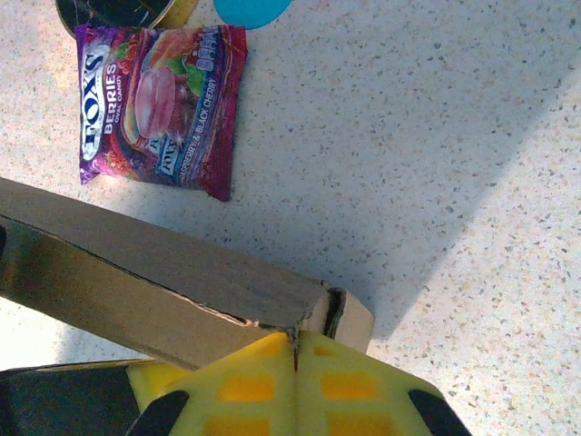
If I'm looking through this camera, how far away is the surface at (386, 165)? 23.6 centimeters
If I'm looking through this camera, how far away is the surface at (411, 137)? 23.1 centimeters
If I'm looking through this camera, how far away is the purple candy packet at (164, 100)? 25.1 centimeters
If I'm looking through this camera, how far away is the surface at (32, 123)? 35.8 centimeters
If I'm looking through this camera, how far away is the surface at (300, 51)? 25.9 centimeters
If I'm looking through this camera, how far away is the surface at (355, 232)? 24.1 centimeters
